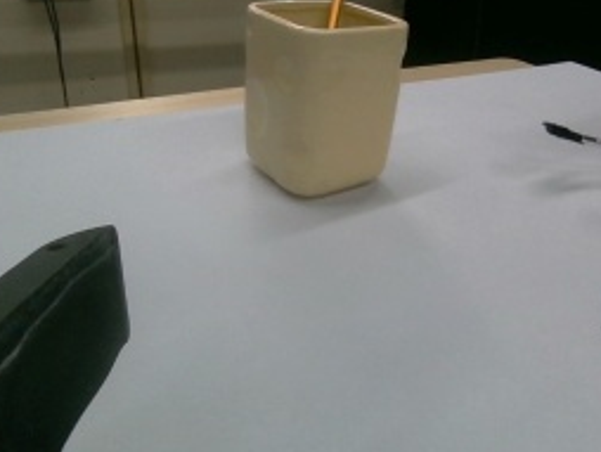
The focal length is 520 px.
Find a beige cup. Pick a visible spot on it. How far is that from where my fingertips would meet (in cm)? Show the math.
Where the fingertips would meet: at (359, 244), depth ≈ 11.4 cm
Beige cup: at (322, 72), depth ≈ 28.8 cm
Forward = object depth - fingertip depth = 28.8 - 11.4 = 17.4 cm
Right of the fingertips ≈ -0.5 cm
Down from the fingertips ≈ -8.5 cm
Total distance = √(forward² + right² + down²) = √(17.4² + (-0.5)² + (-8.5)²) = 19.4 cm
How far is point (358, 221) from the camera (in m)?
0.32
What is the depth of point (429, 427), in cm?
20.0
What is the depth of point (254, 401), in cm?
20.3
